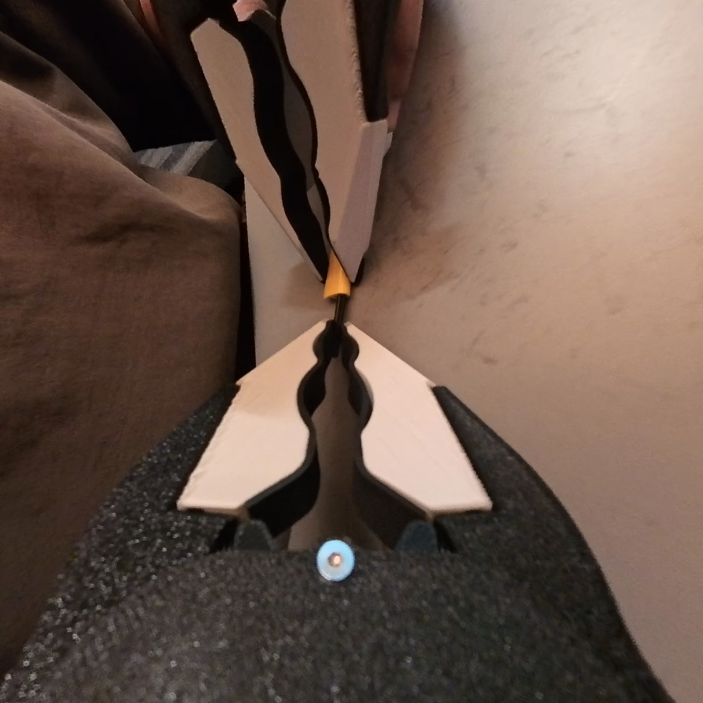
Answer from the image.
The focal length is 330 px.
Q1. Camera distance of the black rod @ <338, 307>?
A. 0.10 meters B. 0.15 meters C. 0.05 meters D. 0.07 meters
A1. B.

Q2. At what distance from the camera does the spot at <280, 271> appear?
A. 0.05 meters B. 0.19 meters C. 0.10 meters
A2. B.

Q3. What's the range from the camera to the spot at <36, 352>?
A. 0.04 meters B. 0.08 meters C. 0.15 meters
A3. C.

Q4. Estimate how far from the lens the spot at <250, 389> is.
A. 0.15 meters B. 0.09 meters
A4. B.

